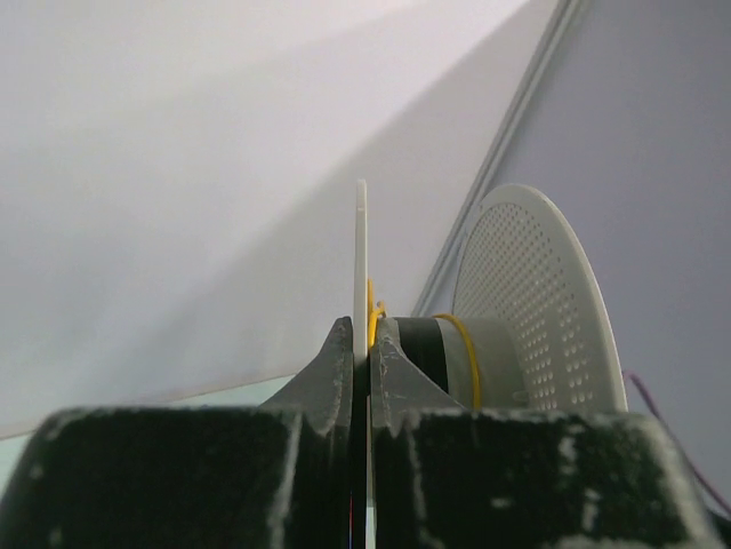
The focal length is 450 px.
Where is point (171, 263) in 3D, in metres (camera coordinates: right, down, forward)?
(-0.289, -0.021, 0.651)

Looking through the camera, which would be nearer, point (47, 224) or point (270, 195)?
point (47, 224)

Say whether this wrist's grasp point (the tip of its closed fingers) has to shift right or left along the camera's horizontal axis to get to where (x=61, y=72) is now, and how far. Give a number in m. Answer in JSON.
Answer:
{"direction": "left", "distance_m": 0.314}

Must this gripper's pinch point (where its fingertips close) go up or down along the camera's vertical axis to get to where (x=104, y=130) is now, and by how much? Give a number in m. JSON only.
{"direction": "up", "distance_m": 0.185}

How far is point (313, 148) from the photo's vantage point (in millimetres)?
679

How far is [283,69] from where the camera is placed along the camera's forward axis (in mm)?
584

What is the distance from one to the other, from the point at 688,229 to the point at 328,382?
0.789 meters

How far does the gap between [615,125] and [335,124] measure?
19.14 inches

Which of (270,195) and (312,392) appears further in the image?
(270,195)

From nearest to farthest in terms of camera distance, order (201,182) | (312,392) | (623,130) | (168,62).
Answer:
1. (312,392)
2. (168,62)
3. (201,182)
4. (623,130)

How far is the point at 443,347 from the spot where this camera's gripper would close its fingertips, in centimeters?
5.1

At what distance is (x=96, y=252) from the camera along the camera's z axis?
57.8 centimetres

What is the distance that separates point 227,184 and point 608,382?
1.962 ft

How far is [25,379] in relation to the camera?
62.0 cm

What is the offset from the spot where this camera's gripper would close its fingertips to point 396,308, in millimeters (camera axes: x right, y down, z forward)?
(67, 55, 919)

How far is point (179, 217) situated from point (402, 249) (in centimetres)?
47.5

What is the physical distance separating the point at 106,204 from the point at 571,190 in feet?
2.501

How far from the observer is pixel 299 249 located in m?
0.783

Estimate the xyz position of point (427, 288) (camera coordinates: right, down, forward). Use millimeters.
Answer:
(141, 27, 1085)

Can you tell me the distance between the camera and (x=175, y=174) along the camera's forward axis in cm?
58.0

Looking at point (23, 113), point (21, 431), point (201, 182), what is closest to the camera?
point (23, 113)

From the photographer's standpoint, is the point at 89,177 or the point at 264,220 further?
the point at 264,220

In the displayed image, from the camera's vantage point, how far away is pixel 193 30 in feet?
1.638

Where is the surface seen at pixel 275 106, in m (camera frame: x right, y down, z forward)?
(-0.128, -0.233, 0.607)

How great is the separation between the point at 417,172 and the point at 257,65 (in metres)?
0.373

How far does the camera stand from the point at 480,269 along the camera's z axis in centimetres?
22.0

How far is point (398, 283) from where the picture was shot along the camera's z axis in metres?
1.012
